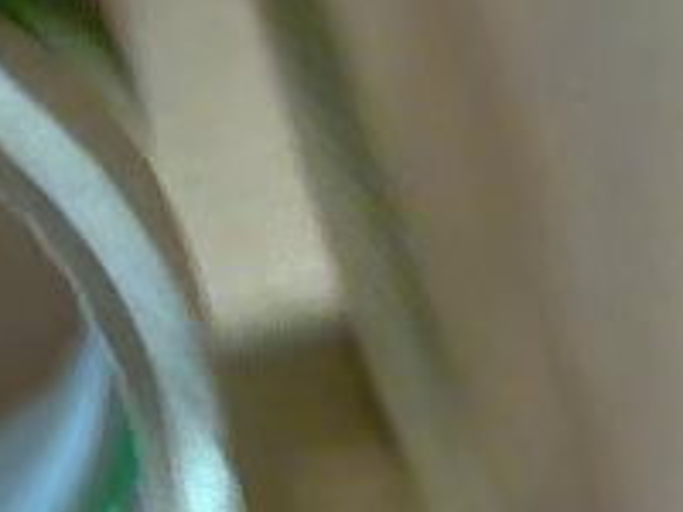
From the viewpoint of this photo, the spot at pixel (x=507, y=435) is 17 cm away.
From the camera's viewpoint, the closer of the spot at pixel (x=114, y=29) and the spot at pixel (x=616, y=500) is the spot at pixel (x=114, y=29).
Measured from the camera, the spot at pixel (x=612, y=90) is 16 cm away.
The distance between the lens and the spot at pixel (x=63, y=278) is 15 cm.
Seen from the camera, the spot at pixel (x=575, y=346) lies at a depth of 17 cm.
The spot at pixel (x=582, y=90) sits 16 cm from the camera.
